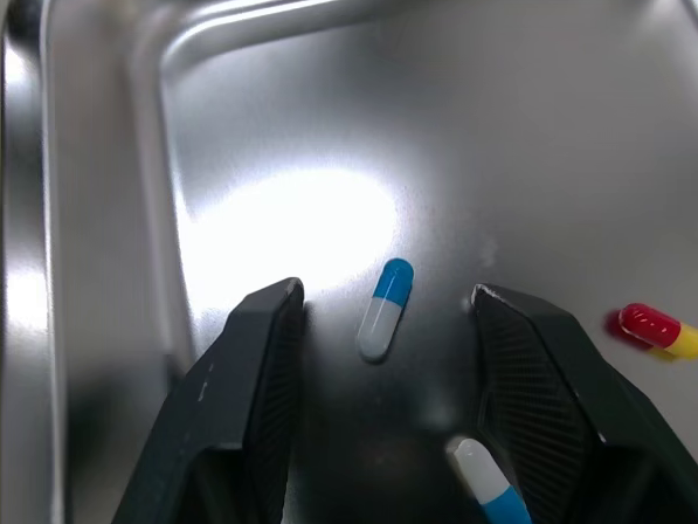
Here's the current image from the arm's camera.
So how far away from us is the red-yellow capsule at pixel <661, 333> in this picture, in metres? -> 0.098m
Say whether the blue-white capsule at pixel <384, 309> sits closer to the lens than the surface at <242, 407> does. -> No
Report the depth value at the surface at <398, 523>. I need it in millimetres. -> 95mm
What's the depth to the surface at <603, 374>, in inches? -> 2.5in
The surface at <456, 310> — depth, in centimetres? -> 10.9cm
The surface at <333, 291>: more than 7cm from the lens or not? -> Yes
